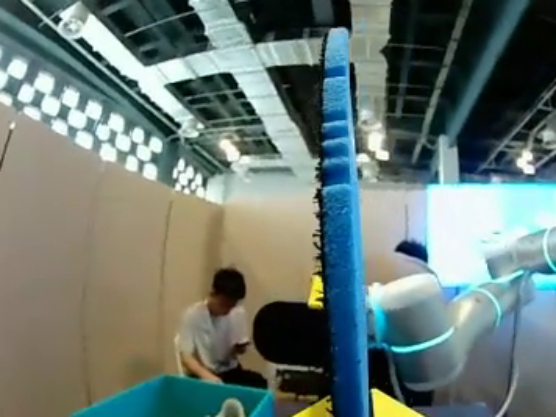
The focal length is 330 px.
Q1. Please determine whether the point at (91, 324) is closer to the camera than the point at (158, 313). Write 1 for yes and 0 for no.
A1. 1

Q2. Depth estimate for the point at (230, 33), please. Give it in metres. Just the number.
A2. 4.31

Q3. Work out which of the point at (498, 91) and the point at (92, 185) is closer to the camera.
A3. point at (92, 185)

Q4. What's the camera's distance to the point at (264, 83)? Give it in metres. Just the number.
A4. 5.27

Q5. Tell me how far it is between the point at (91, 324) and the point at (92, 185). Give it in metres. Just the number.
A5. 0.87

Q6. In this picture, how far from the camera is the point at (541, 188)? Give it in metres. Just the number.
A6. 1.52

